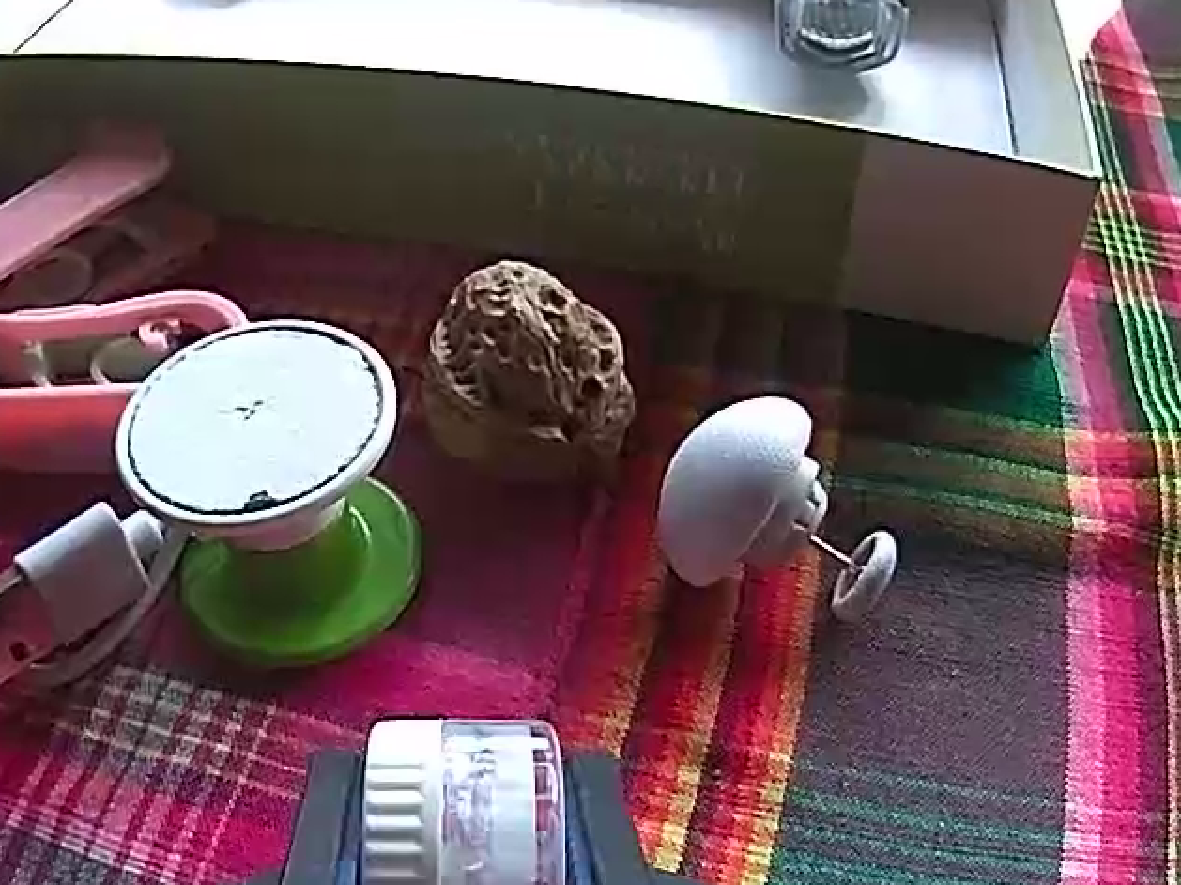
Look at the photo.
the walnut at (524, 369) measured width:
3.0 centimetres
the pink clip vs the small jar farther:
the pink clip
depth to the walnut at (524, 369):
14.5 centimetres
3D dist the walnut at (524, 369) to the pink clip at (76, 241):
8.7 centimetres
